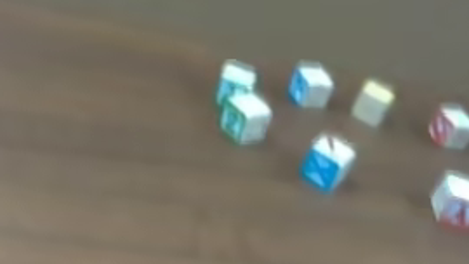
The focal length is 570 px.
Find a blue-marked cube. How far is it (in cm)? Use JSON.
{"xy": [330, 158], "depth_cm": 44.8}
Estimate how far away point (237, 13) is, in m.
0.607
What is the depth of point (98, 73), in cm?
51.5
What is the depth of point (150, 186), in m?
0.409
